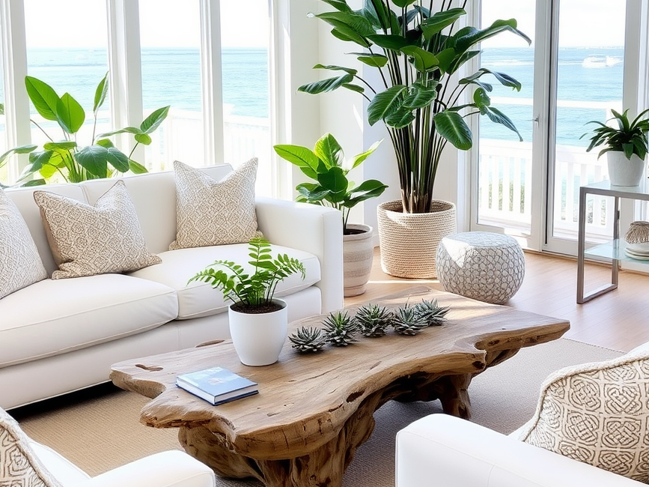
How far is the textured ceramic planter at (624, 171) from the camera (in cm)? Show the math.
Edges: (607, 168), (644, 168)
Actual size ~ 20.8 cm
Size in pixels = 644 - 607 = 37 px
Focal length ~ 840 px
Distance = focal length * actual size / size in pixels = 840 * 20.8 / 37 = 472.2 cm
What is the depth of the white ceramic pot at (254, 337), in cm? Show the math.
Edges: (259, 306), (259, 366)
Actual size ~ 18.8 cm
Size in pixels = 366 - 306 = 60 px
Distance = focal length * actual size / size in pixels = 840 * 18.8 / 60 = 263.2 cm
